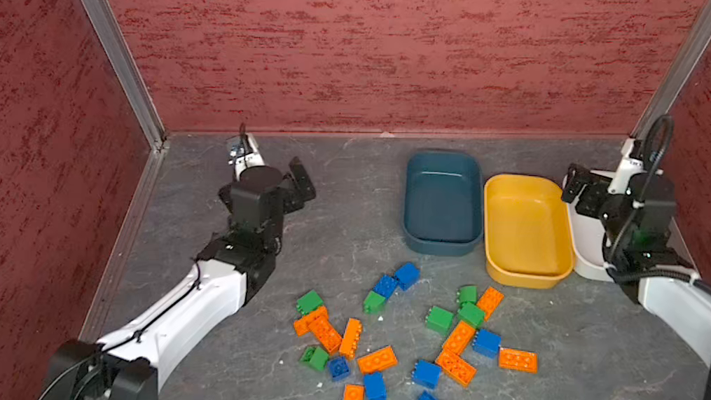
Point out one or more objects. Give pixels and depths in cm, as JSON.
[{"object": "orange lego", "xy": [370, 364], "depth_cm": 88.3}, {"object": "green lego", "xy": [316, 355], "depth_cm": 87.0}]
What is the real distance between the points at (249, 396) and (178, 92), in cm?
70.3
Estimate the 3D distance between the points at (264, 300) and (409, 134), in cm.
54.4
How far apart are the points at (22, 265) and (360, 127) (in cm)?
74.2
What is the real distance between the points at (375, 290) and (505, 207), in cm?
35.3
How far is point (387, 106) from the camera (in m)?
1.197
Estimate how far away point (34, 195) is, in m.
0.841
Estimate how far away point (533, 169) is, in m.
1.182
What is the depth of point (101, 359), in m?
0.463
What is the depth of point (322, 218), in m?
1.086
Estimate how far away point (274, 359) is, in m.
0.896
